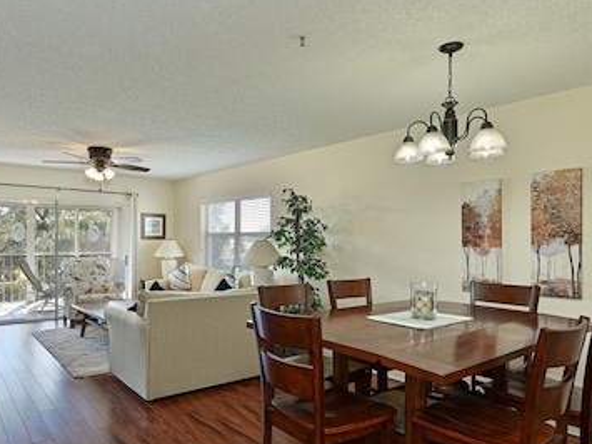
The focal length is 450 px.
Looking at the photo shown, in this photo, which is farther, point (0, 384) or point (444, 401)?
point (0, 384)

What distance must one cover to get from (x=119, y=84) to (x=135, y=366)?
87.3 inches

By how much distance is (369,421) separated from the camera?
6.20 ft

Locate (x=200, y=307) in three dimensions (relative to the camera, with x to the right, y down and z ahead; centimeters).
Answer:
(-82, 73, 369)

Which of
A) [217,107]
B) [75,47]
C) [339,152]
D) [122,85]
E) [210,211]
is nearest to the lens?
[75,47]

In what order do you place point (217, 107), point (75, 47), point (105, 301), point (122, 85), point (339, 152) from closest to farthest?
1. point (75, 47)
2. point (122, 85)
3. point (217, 107)
4. point (339, 152)
5. point (105, 301)

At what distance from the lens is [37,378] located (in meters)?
3.84

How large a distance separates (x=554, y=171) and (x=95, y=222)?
6274 millimetres

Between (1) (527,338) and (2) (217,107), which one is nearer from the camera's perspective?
(1) (527,338)

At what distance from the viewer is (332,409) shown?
199 cm

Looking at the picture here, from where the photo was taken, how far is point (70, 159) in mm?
5437

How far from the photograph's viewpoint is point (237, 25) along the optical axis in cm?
220

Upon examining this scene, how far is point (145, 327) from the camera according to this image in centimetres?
343

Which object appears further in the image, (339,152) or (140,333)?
(339,152)

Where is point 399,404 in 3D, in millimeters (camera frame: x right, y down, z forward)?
(518, 948, 2381)

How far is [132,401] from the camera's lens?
11.2ft

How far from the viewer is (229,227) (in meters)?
6.68

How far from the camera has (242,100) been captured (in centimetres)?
338

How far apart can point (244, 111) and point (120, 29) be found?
1.54 meters

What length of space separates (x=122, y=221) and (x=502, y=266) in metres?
5.80

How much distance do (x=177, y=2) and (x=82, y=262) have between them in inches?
212

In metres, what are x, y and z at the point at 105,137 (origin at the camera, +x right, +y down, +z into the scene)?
(-1.97, -0.86, 4.41)

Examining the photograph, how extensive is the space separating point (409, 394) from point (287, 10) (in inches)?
69.9
